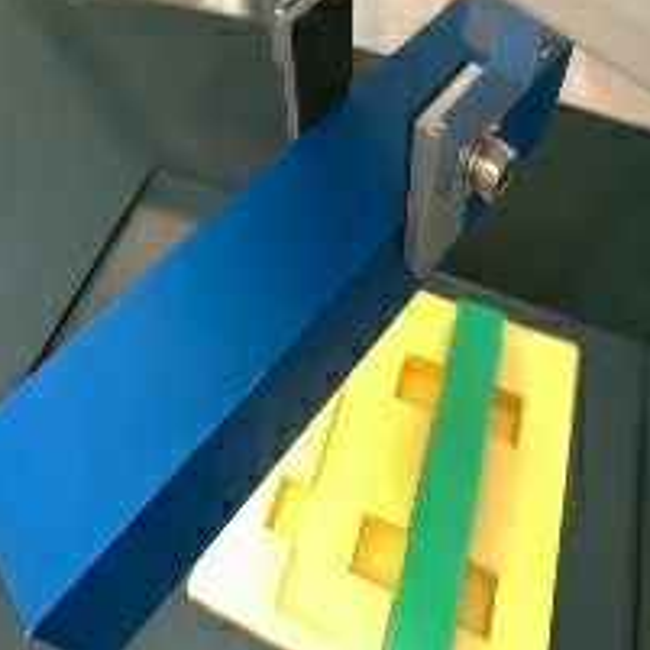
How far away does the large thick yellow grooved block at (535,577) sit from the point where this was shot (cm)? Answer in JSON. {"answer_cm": 33.2}
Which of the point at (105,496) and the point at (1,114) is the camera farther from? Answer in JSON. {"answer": "point at (1,114)"}
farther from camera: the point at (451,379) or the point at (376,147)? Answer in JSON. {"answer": "point at (451,379)"}
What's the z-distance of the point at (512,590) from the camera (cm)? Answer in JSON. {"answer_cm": 33.1}
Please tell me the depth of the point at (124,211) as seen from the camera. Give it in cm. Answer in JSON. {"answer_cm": 55.5}
